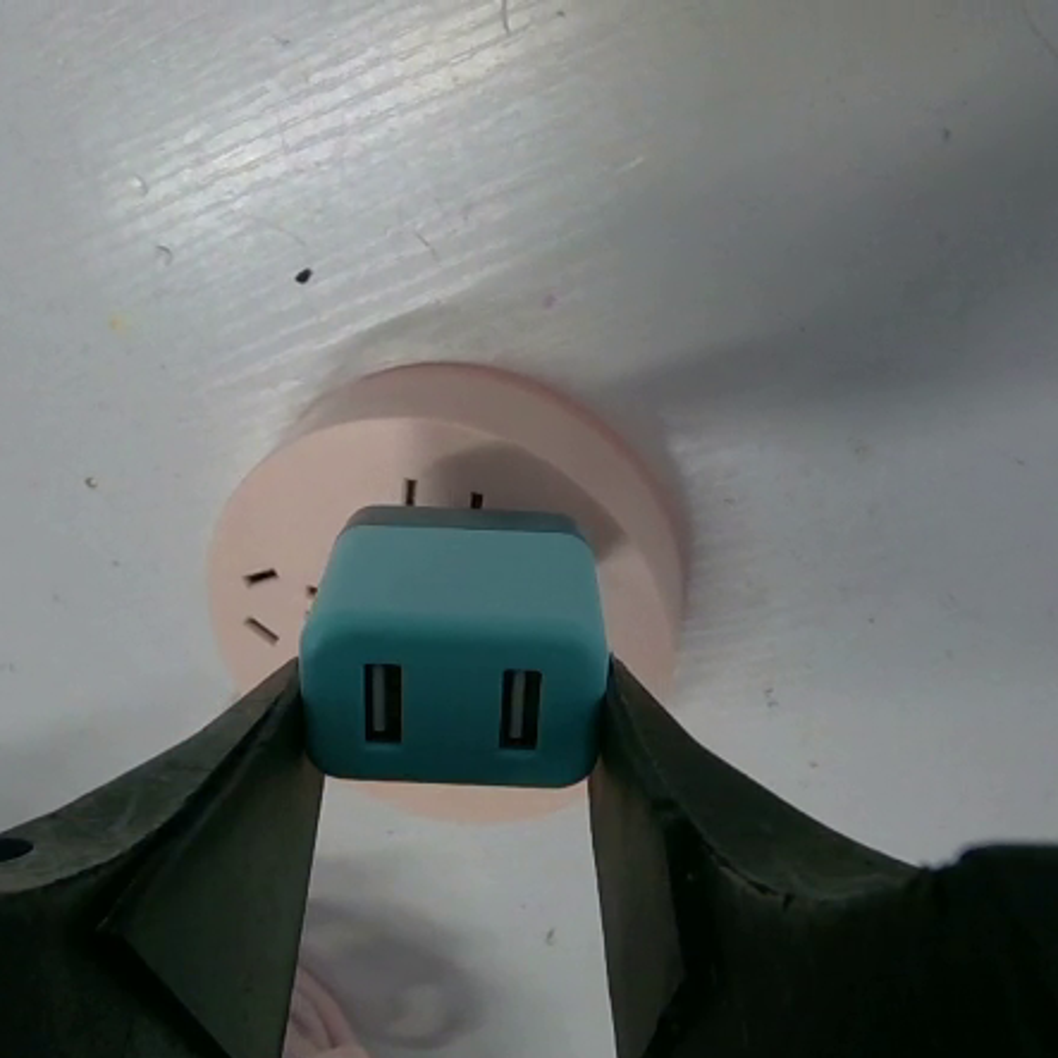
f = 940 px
Planning a pinch grasp on the teal USB charger plug: how wide is it in cm?
3.9
Camera distance of the teal USB charger plug in cm?
11.9
